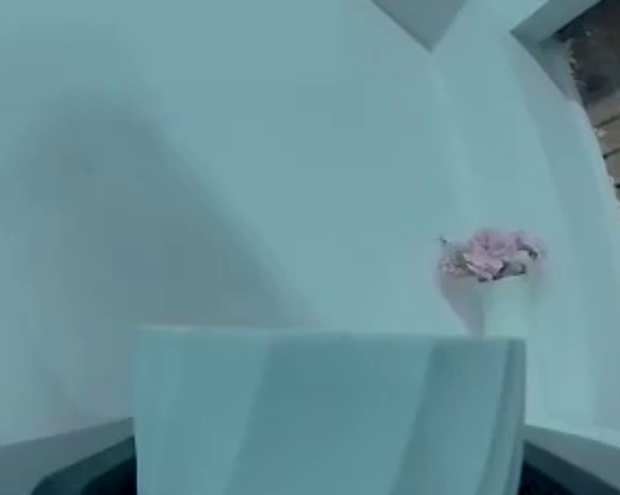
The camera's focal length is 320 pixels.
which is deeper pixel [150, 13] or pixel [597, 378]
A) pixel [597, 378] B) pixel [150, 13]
B) pixel [150, 13]
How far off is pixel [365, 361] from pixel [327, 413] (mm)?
14 millimetres
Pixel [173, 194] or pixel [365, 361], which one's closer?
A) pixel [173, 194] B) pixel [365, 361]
B) pixel [365, 361]
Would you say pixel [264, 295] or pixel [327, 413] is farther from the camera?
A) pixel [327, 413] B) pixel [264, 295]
B) pixel [264, 295]
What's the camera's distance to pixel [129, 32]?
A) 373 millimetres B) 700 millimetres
A) 373 millimetres
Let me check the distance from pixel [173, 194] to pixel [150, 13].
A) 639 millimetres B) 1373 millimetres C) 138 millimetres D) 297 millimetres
D) 297 millimetres
